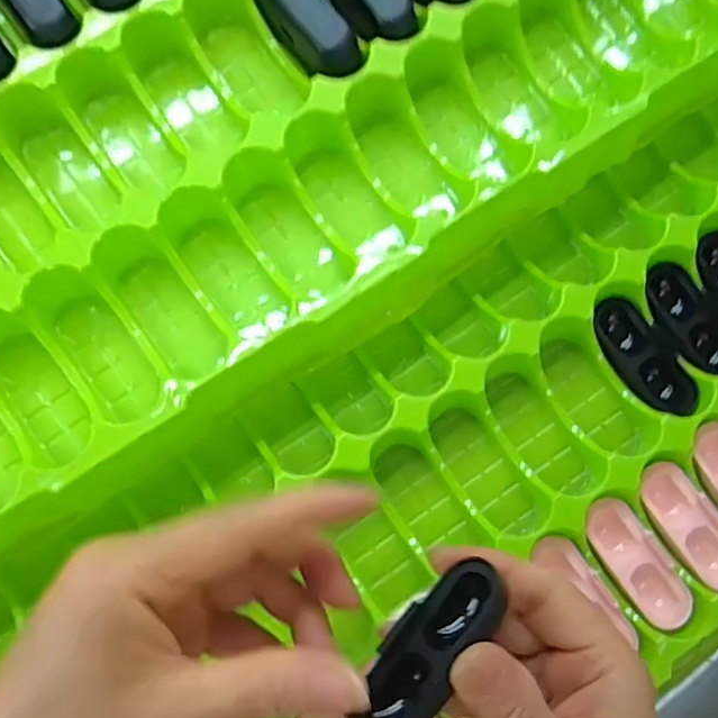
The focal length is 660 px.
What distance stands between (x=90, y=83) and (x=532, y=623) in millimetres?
285

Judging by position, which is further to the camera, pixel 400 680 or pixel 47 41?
pixel 47 41

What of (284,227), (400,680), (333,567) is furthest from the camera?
(284,227)

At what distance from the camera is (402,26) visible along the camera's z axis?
12.61 inches

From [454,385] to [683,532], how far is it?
122mm

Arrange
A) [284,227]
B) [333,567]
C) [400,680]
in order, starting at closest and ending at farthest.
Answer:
[400,680]
[333,567]
[284,227]

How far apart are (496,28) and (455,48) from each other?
0.024 m

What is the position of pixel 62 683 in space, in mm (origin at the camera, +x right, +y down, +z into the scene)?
(-77, 86, 168)

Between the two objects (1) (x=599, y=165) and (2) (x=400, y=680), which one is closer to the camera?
(2) (x=400, y=680)

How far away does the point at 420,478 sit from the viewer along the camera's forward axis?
300 mm

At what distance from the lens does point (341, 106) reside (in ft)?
1.001

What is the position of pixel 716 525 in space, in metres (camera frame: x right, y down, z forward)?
(0.159, 0.074, 0.270)

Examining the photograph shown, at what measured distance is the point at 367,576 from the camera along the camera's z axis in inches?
11.36

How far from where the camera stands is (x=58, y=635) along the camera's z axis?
0.572 ft

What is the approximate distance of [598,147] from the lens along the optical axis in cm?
30.9

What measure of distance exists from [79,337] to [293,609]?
0.160 meters

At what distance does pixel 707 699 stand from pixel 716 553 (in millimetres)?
871

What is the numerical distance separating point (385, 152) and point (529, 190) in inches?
2.68

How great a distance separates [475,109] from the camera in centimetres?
32.1

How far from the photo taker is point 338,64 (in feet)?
1.043

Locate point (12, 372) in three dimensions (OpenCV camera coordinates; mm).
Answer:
(-141, 10, 295)

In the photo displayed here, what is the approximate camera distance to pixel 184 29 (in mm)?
324
